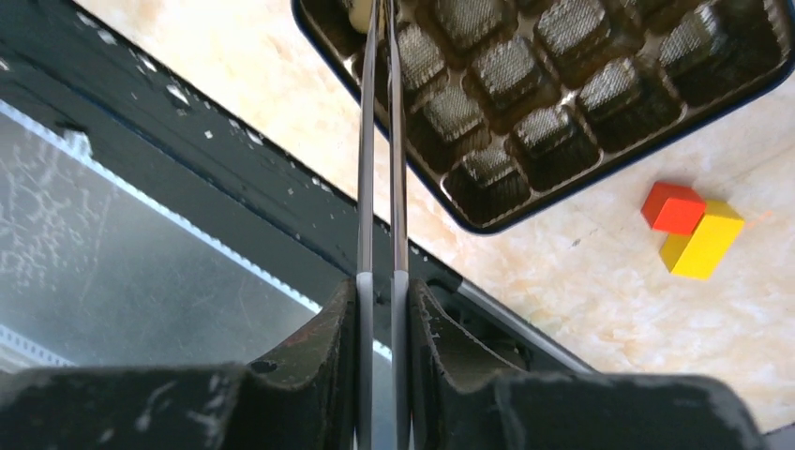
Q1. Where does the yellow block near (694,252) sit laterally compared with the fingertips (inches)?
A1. 8.1 inches to the right.

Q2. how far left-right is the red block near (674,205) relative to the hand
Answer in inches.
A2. 7.2 inches to the right.

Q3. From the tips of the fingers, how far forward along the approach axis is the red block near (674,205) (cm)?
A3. 9.7 centimeters.

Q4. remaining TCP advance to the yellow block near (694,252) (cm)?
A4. 8.2 centimeters.

